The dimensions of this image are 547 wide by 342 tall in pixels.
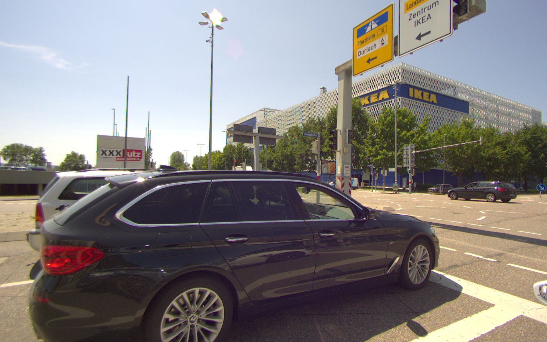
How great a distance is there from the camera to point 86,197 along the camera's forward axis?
227 centimetres

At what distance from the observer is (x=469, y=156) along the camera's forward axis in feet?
166

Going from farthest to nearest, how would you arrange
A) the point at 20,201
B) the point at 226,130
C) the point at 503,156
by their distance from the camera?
1. the point at 503,156
2. the point at 226,130
3. the point at 20,201

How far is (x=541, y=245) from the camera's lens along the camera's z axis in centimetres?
606

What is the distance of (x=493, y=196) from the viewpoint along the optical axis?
19.1 meters

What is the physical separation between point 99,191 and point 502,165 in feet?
287

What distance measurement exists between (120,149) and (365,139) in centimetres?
4159

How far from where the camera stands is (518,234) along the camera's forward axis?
7120 mm

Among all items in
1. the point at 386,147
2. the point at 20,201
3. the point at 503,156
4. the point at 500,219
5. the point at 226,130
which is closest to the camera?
the point at 500,219

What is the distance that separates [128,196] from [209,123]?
21.9 m

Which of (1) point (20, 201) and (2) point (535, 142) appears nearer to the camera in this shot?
(1) point (20, 201)

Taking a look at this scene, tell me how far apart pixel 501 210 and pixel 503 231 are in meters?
6.49

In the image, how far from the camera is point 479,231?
290 inches

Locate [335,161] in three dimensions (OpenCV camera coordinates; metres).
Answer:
(2.45, -0.45, 11.51)

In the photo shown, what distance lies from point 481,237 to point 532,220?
16.1 ft

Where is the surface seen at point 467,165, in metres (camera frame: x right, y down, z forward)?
(40.28, -1.61, 58.86)

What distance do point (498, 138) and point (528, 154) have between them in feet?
69.0

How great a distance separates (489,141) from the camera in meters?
55.3

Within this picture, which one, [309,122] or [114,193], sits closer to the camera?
[114,193]

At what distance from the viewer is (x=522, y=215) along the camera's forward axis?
11020 millimetres

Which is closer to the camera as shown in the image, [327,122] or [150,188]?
[150,188]

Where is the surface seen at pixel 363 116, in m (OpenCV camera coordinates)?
(18.83, -11.54, 59.83)

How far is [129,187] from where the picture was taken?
2.22 meters
